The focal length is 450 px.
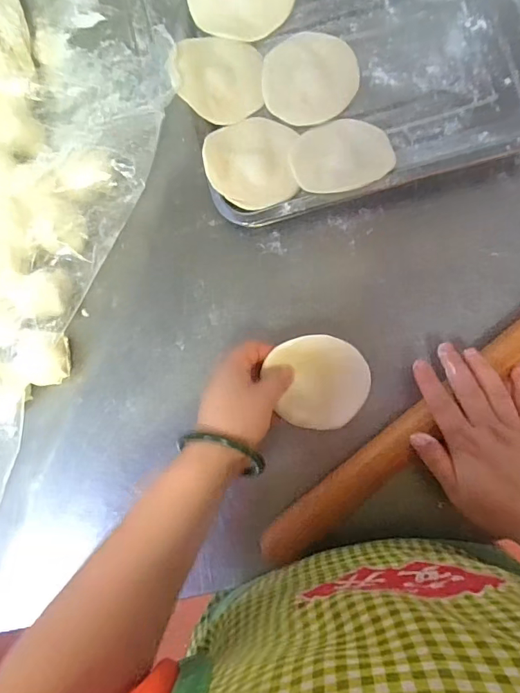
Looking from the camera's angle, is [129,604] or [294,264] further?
[294,264]

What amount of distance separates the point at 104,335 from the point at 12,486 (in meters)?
0.175

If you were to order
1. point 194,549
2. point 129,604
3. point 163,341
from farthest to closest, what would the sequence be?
point 163,341 → point 194,549 → point 129,604

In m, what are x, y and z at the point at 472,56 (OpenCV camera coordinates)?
(0.203, -0.277, 0.434)

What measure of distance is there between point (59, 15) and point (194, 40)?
17.1cm

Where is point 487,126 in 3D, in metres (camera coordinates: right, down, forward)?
(0.212, -0.205, 0.424)

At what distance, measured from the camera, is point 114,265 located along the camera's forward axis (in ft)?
1.513

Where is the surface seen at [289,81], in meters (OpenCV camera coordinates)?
(0.030, -0.262, 0.449)

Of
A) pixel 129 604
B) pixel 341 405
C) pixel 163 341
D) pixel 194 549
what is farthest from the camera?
pixel 163 341

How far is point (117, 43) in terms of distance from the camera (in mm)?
476

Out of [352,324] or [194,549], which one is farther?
[352,324]

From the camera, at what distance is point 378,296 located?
0.431 m

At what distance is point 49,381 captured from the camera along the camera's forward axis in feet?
1.409

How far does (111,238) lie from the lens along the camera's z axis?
0.422 metres

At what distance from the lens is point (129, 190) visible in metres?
0.434

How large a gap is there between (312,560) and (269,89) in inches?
17.16

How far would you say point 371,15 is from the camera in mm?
456

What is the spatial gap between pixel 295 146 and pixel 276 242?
0.299 ft

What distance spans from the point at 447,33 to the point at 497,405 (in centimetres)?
36.2

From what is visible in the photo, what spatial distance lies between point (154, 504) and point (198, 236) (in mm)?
266

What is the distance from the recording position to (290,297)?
17.38 inches

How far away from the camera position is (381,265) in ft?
1.421
